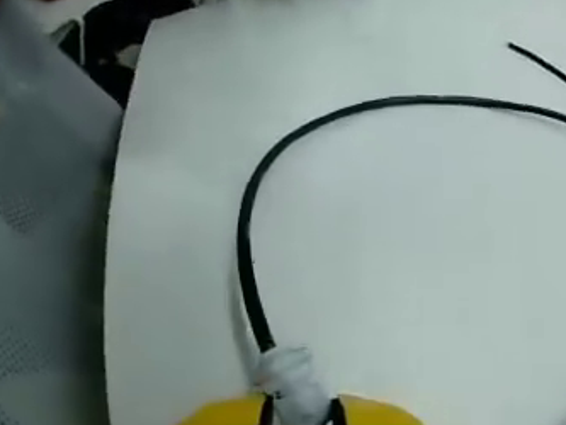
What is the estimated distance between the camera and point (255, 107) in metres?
0.28

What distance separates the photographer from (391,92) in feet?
0.88

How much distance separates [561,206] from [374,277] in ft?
0.45

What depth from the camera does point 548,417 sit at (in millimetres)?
110

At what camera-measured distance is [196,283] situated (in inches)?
7.34

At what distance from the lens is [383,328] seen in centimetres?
15.6

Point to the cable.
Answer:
(444, 101)

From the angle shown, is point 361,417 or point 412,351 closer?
point 361,417

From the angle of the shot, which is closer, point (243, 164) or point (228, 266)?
point (228, 266)

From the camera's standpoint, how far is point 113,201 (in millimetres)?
239

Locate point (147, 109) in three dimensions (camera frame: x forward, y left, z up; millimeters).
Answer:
(310, 128, 97)

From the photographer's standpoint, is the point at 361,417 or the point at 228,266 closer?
the point at 361,417

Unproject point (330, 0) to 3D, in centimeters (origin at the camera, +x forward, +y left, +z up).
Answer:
(42.5, -6.0, 29.0)

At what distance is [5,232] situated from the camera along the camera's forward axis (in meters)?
0.18

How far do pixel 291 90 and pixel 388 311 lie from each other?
200mm

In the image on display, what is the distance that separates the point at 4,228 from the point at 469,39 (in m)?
0.46

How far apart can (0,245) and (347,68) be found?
305 millimetres

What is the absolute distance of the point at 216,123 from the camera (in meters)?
0.27
